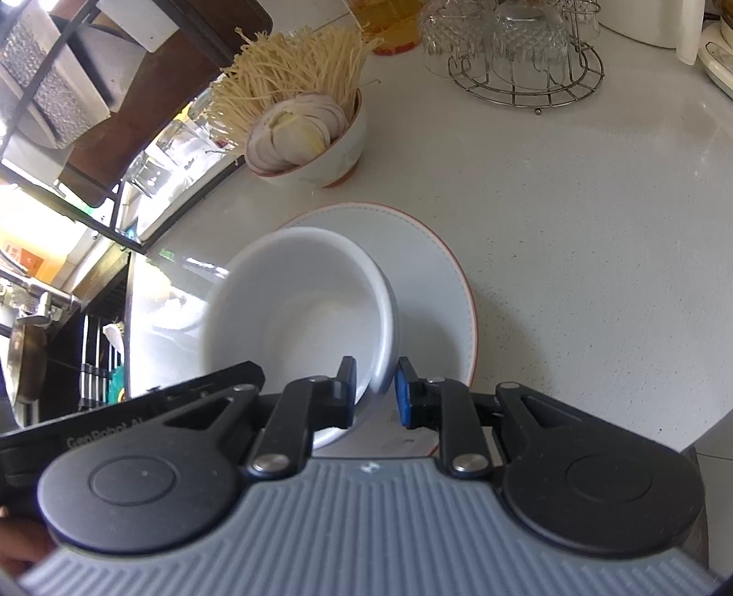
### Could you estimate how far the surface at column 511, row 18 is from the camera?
~18.6 cm.

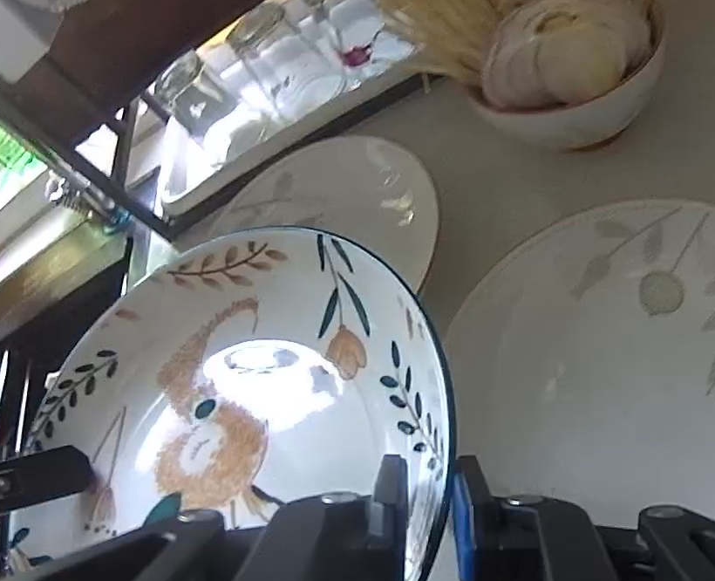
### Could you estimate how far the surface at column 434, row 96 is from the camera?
~44.8 cm.

